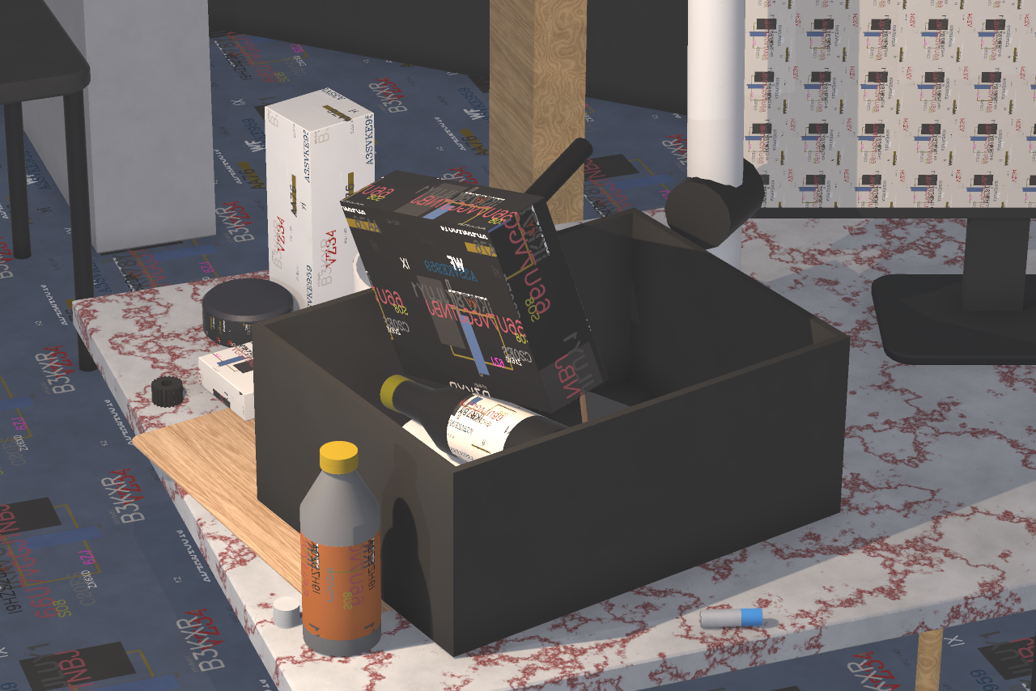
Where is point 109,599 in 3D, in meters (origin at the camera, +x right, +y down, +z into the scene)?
(-0.517, 0.323, 4.458)

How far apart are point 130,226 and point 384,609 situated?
2526mm

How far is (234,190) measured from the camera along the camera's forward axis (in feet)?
18.116

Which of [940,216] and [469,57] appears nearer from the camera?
[940,216]

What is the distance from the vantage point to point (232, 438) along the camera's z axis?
3.116 meters

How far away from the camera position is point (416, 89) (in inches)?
231.20

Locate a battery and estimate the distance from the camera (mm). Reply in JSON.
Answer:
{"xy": [730, 617], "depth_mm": 2844}

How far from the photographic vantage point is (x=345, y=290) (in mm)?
3308

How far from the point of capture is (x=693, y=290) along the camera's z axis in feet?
10.144

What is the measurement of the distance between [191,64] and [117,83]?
0.114 meters

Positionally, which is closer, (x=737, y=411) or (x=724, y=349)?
(x=737, y=411)

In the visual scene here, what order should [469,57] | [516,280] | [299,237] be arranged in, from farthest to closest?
[469,57]
[299,237]
[516,280]

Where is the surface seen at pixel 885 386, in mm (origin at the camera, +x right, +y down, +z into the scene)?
(335, 37, 3213)

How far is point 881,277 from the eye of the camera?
11.109ft

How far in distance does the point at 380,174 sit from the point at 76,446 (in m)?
0.957

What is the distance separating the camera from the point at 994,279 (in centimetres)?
330.9

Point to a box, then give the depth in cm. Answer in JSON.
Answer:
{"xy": [310, 190], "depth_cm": 323.5}

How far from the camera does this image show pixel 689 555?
2.921 metres

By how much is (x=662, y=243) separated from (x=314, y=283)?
1.183 feet
